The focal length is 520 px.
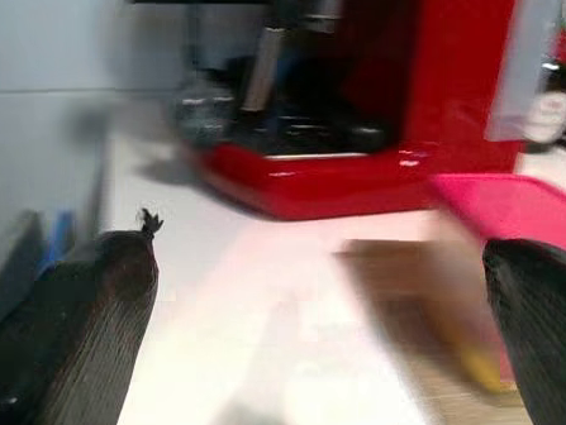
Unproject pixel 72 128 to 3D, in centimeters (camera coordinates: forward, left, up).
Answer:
(52.6, 21.6, 8.6)

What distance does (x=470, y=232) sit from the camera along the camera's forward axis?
215mm

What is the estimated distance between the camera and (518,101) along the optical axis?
0.384 meters

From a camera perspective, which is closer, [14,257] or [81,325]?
[81,325]

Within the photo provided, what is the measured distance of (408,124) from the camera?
0.363 meters

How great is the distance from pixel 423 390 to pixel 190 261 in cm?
15.7

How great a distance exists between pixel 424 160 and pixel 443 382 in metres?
0.190

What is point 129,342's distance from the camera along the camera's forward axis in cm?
8.7

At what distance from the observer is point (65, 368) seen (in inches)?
2.43

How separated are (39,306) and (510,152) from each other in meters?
0.397

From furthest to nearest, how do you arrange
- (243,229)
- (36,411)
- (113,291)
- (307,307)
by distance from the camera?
(243,229) > (307,307) > (113,291) > (36,411)

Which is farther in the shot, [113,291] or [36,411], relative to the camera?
[113,291]

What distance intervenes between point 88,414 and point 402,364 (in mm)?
190

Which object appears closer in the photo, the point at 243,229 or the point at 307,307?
the point at 307,307

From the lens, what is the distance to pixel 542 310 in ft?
0.267

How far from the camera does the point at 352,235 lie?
1.142 feet

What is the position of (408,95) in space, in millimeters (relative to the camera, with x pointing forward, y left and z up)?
(356, -87, 81)

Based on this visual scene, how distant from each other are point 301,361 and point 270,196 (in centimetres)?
13.7

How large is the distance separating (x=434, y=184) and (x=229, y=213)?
17.1cm

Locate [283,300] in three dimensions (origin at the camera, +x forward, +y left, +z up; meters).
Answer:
(0.281, 0.000, -0.048)

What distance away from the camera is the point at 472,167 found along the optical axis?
1.286 feet

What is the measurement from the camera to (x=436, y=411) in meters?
0.211

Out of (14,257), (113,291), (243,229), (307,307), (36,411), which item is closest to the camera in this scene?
(36,411)
